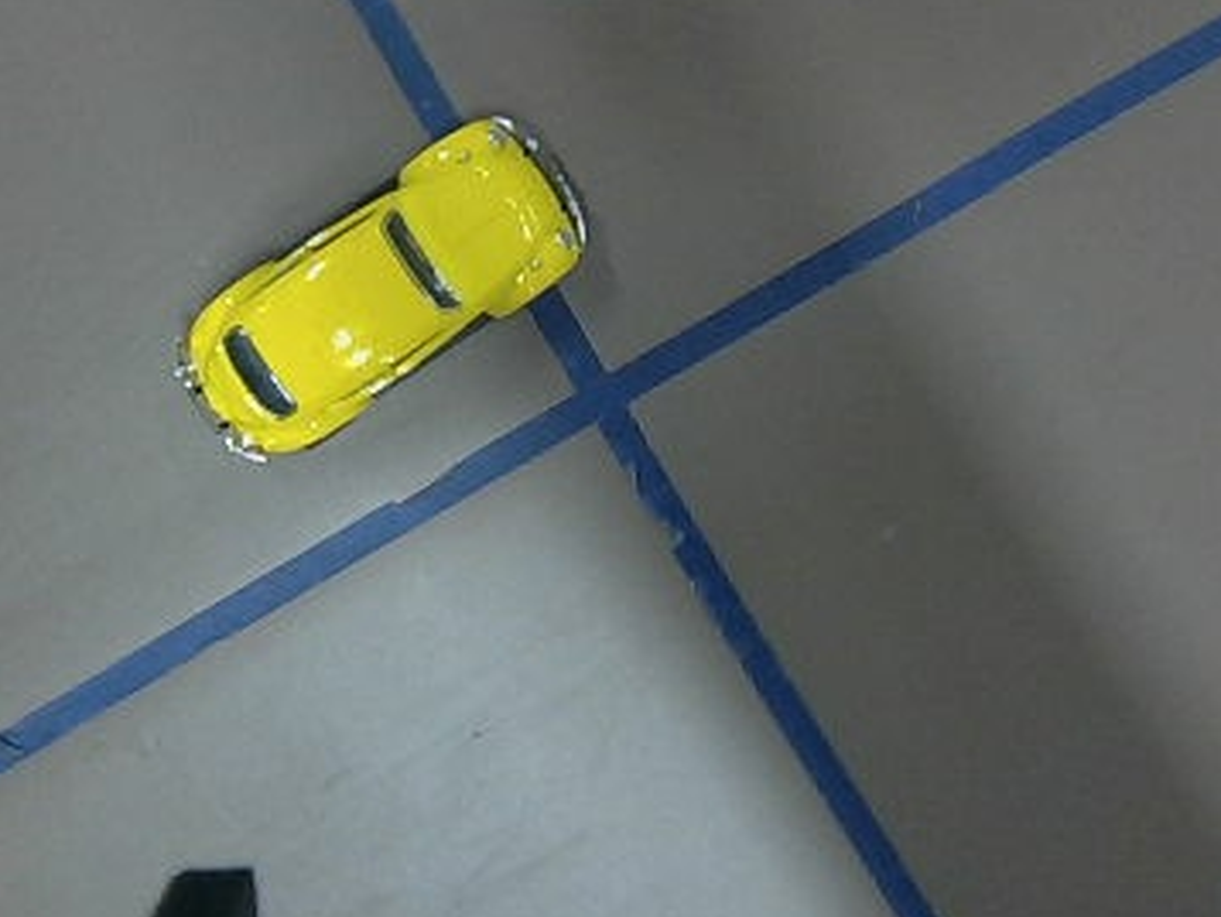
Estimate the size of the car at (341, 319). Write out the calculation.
True size ~ 11.5 cm
Endpoints: (202, 416), (559, 169)
Apparent size = sqrt((559 - 202)**2 + (416 - 169)**2) = 434 px
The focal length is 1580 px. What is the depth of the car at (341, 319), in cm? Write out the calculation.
Distance from the camera = focal length * true size / apparent size = 1580 * 11.5 / 434 = 41.9 cm
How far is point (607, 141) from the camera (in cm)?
42.1
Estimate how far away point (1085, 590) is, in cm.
43.9
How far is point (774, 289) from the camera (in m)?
0.427
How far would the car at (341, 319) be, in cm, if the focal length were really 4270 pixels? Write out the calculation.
Distance from the camera = focal length * true size / apparent size = 4270 * 11.5 / 434 = 113.1 cm
